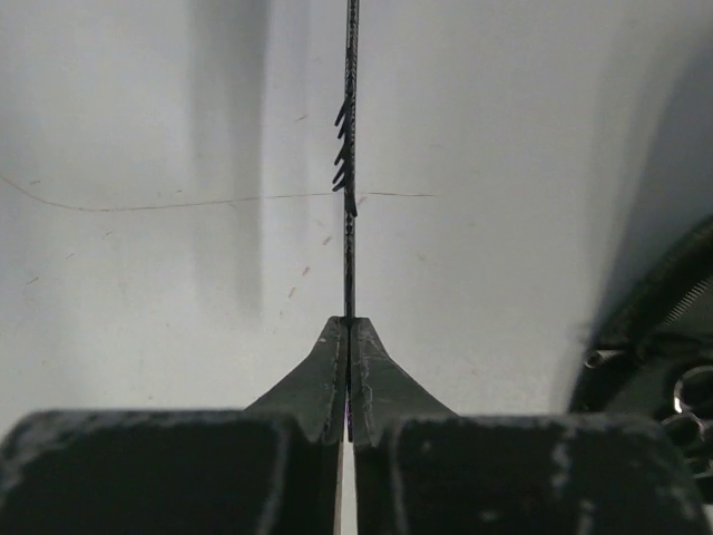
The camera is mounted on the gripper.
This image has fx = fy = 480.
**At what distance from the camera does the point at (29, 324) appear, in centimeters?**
approx. 18.9 cm

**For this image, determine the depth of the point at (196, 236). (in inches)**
approx. 7.2 in

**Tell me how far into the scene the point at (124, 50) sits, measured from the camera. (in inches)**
approx. 6.1 in

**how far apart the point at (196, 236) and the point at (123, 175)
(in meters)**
approx. 0.033 m

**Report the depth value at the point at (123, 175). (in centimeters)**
approx. 17.1 cm

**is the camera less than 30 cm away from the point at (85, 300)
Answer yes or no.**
yes

